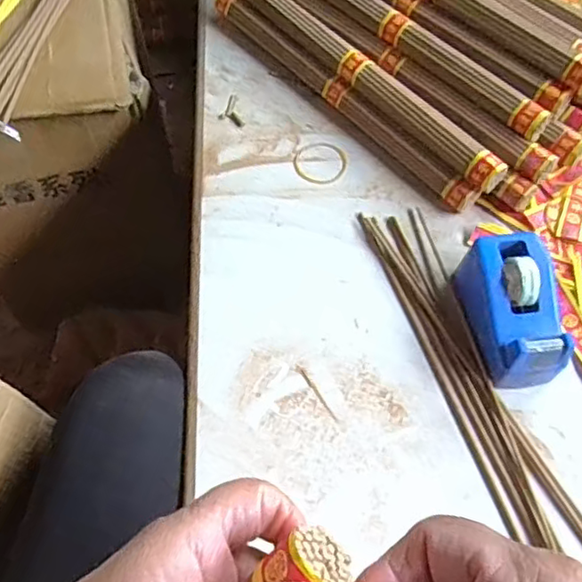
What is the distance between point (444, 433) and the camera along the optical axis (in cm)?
41.6

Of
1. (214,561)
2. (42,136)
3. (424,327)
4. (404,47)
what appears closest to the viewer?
(214,561)

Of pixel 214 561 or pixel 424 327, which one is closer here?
pixel 214 561

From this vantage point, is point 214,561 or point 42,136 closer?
point 214,561

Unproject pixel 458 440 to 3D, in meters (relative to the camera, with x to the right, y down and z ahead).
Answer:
(0.113, 0.101, 0.414)

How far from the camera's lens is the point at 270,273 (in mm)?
473

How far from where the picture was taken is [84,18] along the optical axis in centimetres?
65.0

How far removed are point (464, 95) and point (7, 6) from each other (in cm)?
47.4

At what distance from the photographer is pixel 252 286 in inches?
18.32

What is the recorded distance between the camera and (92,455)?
0.40 m

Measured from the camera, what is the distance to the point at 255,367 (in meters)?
0.43

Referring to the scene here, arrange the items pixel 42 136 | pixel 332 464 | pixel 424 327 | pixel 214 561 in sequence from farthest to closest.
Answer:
pixel 42 136 > pixel 424 327 > pixel 332 464 > pixel 214 561

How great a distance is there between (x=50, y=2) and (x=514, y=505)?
65.0cm

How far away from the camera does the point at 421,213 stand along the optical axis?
50.5 centimetres

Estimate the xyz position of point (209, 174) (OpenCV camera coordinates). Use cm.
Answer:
(-6.8, -9.7, 51.3)

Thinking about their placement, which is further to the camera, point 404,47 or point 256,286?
point 404,47

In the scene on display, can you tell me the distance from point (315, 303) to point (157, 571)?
0.28 meters

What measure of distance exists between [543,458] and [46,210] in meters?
0.57

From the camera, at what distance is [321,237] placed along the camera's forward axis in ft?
1.61

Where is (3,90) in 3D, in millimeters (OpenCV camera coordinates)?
(-270, -188, 575)

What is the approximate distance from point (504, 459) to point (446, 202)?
20.7 cm

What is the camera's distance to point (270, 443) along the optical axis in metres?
0.41

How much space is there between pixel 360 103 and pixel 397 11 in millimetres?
84
